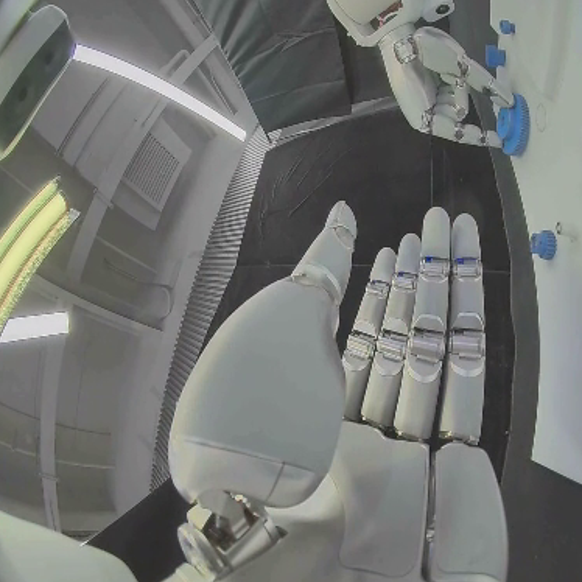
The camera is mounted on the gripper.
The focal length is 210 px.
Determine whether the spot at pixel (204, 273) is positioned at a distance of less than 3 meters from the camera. Yes
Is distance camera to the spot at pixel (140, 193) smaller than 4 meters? Yes
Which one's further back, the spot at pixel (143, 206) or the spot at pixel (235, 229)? The spot at pixel (143, 206)
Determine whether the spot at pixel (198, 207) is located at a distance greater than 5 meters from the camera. No
